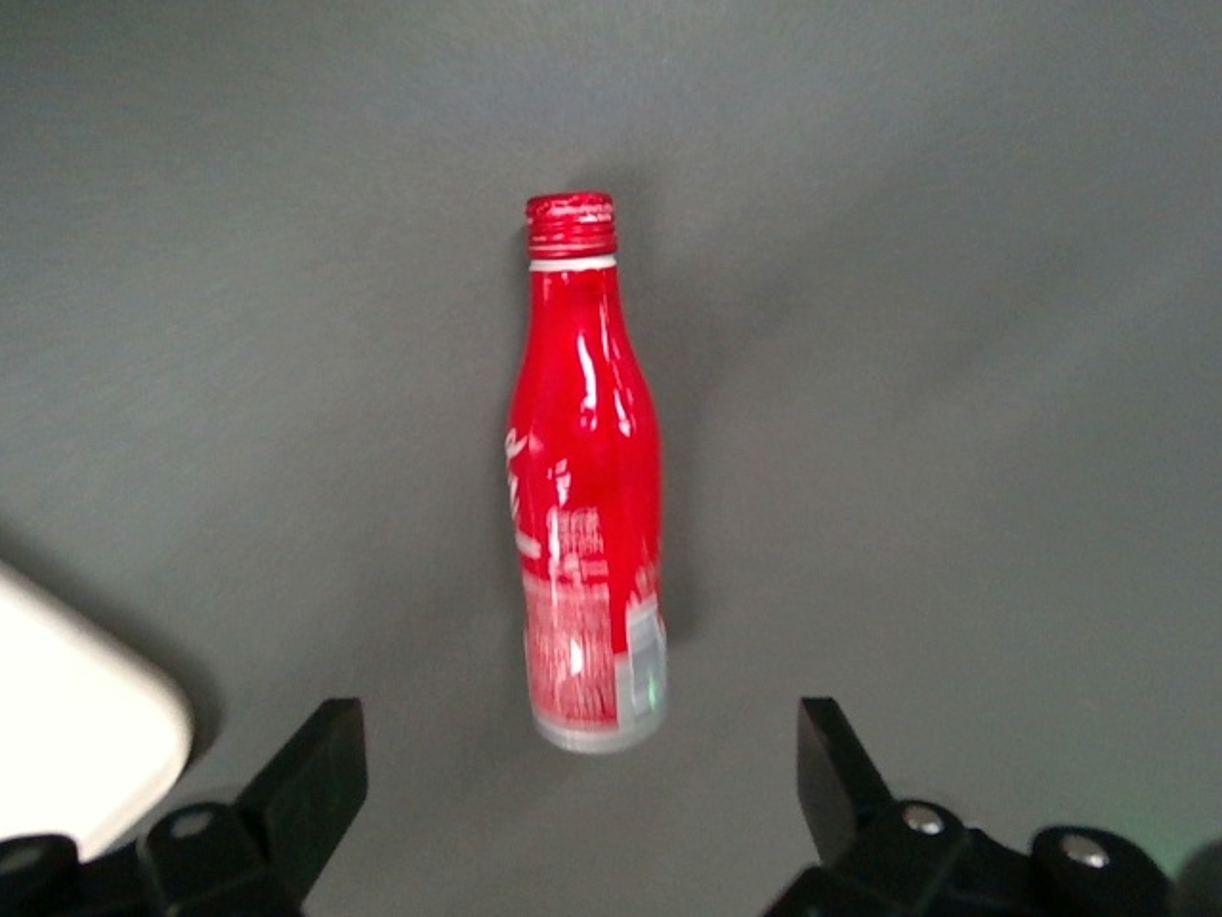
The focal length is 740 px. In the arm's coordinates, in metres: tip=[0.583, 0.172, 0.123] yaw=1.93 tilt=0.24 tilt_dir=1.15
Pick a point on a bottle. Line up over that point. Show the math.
Bottle: pixel (583, 537)
Spot straight below the gripper: (544, 556)
Gap right in the image ~ 0.012 m
Gap up in the image ~ 0.007 m
Image right, in the arm's axes = (cos(yaw), sin(yaw)) = (cos(1.93), sin(1.93)) = (-0.352, 0.936)
Image up, in the arm's axes = (-sin(yaw), cos(yaw)) = (-0.936, -0.352)
Move = gap right * image right + gap up * image up = 0.012 * (-0.352, 0.936) + 0.007 * (-0.936, -0.352) = (-0.011, 0.009) m
Target = tip + move = (0.583, 0.172) + (-0.011, 0.009) = (0.572, 0.181) m
Length of the move = sqrt((-0.011)**2 + 0.009**2) = 0.014 m
Lined up to begin with (within 0.02 m)? 0.014 < 0.02, so yes
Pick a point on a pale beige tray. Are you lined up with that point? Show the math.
Pale beige tray: pixel (77, 717)
Spot straight below the gripper: (544, 556)
Gap right in the image ~ -0.169 m
Gap up in the image ~ -0.065 m
Image right, in the arm's axes = (cos(yaw), sin(yaw)) = (cos(1.93), sin(1.93)) = (-0.352, 0.936)
Image up, in the arm's axes = (-sin(yaw), cos(yaw)) = (-0.936, -0.352)
Move = gap right * image right + gap up * image up = -0.169 * (-0.352, 0.936) + (-0.065) * (-0.936, -0.352) = (0.120, -0.135) m
Target = tip + move = (0.583, 0.172) + (0.120, -0.135) = (0.703, 0.037) m
Length of the move = sqrt(0.120**2 + (-0.135)**2) = 0.181 m
Lined up (within 0.02 m)? 0.181 >= 0.02, so no
